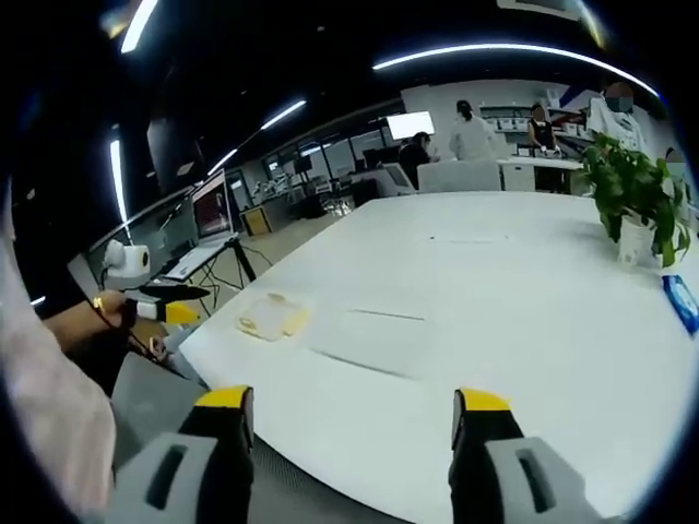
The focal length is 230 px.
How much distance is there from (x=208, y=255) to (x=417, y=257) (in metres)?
0.63

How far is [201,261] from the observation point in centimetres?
61.0

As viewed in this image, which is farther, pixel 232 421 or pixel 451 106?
pixel 451 106

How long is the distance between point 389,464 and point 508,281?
359 millimetres

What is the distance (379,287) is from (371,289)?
1.6 cm

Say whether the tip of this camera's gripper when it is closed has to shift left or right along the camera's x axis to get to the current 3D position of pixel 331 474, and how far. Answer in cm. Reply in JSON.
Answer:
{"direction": "left", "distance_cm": 3.1}

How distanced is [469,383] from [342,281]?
14.35 inches

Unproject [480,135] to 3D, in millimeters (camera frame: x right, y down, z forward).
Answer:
(1260, -1391, 1656)

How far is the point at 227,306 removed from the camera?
1.964 ft

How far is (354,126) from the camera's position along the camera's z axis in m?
4.55

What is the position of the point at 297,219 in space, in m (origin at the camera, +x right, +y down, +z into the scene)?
(-1.164, -1.305, 4.895)

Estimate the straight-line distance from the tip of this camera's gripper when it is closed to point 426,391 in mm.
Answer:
158

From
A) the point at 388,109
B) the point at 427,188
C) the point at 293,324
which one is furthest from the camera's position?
the point at 388,109

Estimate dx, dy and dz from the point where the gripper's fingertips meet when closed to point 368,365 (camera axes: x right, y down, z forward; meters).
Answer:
(0.014, 0.064, 0.176)

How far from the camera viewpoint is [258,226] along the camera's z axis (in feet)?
14.72

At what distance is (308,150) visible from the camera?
506.6cm

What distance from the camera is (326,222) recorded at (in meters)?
4.00

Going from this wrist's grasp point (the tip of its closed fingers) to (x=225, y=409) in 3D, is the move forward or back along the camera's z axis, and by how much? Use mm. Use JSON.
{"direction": "back", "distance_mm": 52}

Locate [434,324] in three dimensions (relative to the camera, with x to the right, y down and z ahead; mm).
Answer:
(128, 70, 332)

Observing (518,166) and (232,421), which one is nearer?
(232,421)

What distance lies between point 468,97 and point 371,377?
509.2cm

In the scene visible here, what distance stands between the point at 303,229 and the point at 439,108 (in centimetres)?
374.0

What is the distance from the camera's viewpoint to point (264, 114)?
3668 millimetres

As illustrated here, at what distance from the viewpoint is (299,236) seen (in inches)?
143.08

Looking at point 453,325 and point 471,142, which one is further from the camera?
point 471,142

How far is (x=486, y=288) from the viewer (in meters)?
0.36

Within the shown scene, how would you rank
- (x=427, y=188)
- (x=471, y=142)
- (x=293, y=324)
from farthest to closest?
(x=471, y=142) → (x=427, y=188) → (x=293, y=324)
